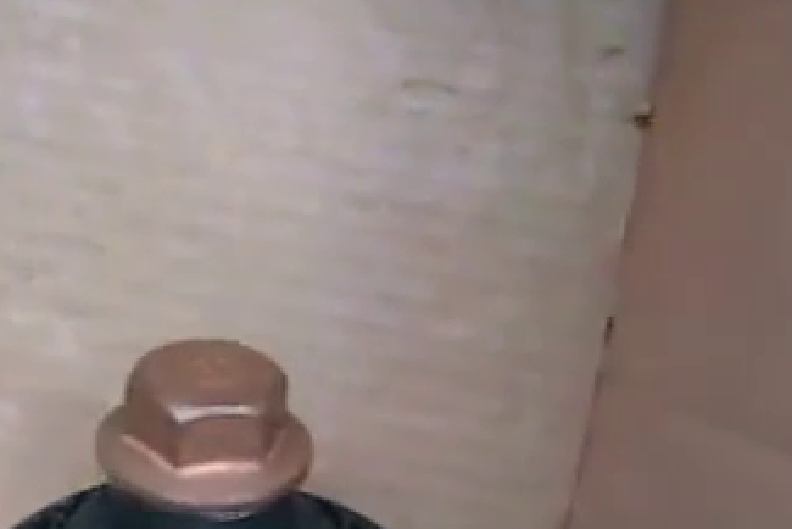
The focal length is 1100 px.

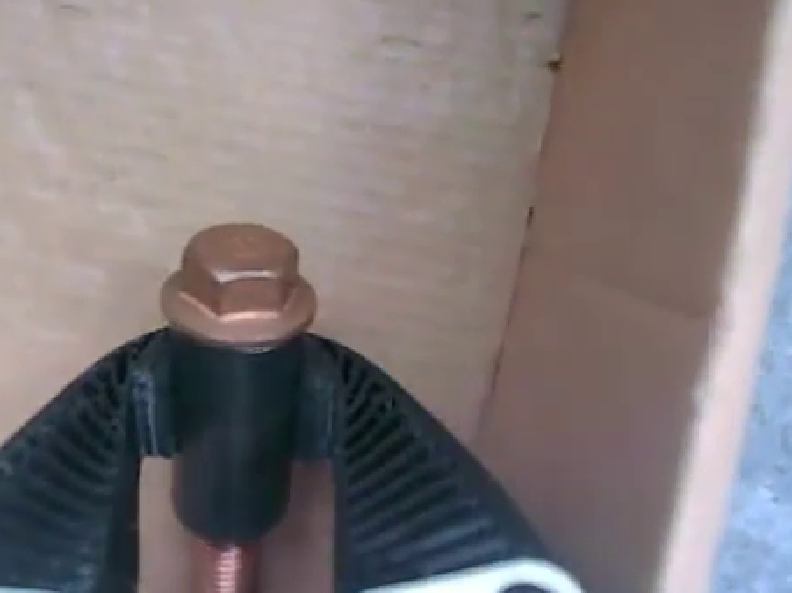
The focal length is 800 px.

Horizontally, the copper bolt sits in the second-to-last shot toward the left.
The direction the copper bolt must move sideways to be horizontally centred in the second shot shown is right.
